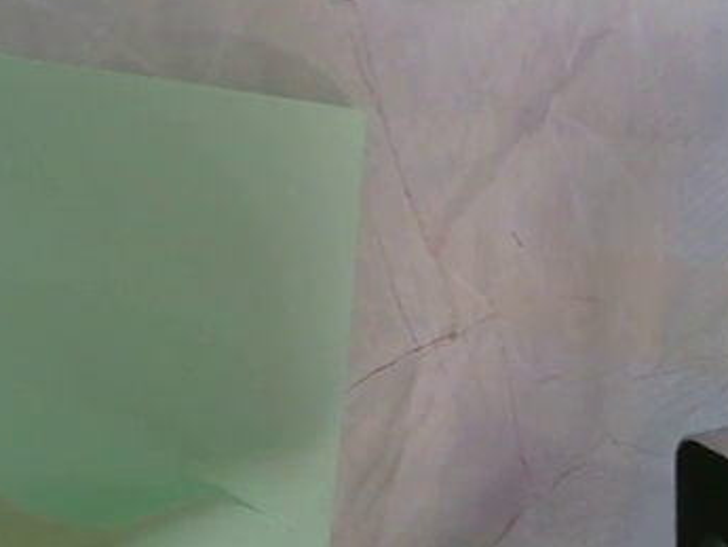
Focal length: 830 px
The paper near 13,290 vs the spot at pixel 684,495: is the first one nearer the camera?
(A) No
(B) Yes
B
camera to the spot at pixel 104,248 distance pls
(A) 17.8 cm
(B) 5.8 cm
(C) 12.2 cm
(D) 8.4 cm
D
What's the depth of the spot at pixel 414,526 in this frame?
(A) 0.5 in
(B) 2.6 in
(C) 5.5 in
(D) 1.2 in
C
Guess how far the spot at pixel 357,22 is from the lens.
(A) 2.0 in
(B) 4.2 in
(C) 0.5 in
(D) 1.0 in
B
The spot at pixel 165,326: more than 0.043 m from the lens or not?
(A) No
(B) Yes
B
